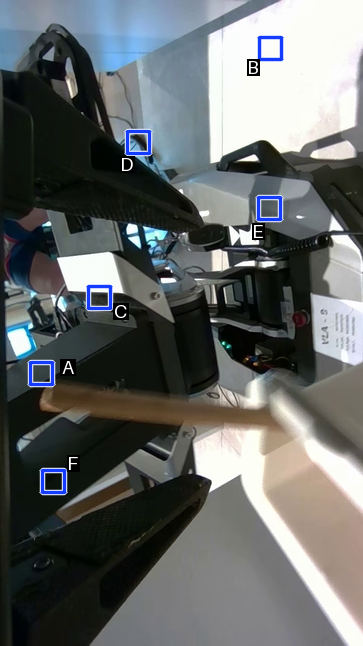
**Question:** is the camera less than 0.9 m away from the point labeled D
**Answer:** No.

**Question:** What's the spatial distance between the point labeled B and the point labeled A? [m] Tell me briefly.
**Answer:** 0.849 m

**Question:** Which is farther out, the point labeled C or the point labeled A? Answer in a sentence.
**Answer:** The point labeled C, it's more distant.

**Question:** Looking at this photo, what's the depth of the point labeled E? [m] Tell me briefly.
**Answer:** Estimated at 0.549 m.

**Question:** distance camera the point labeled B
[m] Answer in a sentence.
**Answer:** Its depth is about 0.733 m.

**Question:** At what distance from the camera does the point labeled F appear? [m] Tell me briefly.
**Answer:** Estimated at 0.353 m.

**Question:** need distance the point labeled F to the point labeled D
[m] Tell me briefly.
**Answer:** 1.448 m

